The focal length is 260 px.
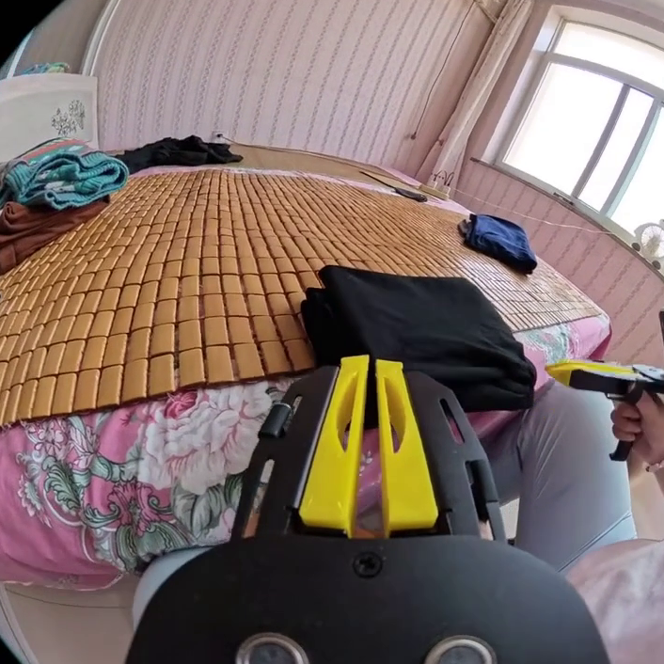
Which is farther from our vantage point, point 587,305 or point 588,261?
point 588,261

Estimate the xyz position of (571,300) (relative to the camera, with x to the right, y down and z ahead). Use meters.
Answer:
(0.952, -0.155, 0.785)

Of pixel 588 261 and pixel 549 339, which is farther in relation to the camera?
pixel 588 261

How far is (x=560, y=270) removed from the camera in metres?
1.516

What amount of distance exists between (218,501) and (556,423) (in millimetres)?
556

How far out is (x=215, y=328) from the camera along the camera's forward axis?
0.283 m

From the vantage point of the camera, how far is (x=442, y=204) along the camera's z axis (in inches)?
57.19

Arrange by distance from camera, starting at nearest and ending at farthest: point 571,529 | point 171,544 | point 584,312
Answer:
1. point 171,544
2. point 571,529
3. point 584,312

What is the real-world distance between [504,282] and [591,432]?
483 millimetres

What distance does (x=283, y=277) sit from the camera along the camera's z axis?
393 millimetres

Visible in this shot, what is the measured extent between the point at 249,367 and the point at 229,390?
32 millimetres

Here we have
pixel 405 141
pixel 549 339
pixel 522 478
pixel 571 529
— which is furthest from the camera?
pixel 405 141

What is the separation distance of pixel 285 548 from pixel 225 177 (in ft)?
3.462

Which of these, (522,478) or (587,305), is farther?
(587,305)

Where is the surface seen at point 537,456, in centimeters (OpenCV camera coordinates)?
(39.3, 23.9, 37.4)

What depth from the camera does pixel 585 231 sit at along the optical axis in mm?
1281

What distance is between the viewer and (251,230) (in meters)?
0.513

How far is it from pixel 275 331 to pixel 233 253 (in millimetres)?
193

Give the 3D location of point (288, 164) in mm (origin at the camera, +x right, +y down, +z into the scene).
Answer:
(-259, -890, 1272)

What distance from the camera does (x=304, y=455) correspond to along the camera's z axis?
0.074 meters

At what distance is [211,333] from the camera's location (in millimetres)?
276

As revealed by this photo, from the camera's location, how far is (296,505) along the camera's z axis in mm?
61

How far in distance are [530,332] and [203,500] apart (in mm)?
630
